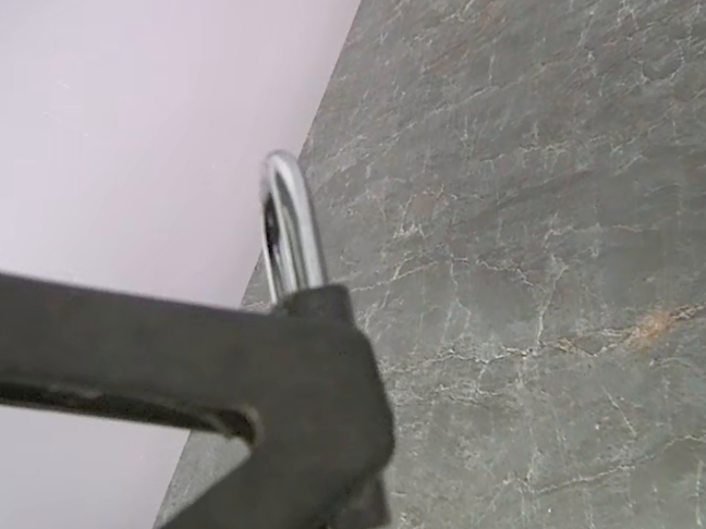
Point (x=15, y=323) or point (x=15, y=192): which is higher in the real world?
point (x=15, y=323)

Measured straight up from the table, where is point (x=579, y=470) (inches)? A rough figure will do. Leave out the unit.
0

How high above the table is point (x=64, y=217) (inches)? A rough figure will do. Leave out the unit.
6

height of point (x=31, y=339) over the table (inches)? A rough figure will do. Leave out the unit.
10

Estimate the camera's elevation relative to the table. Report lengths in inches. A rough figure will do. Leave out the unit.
10

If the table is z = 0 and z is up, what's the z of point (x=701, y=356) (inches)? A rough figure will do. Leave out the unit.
0

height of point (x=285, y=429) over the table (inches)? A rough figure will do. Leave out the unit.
9

